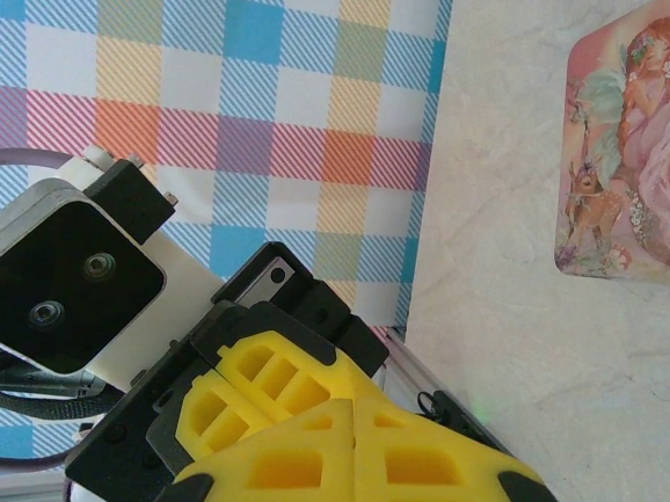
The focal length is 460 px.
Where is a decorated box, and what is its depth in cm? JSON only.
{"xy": [641, 171], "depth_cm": 28.5}
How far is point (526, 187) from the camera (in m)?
0.52
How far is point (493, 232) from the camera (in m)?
0.57
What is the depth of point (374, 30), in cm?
75.7
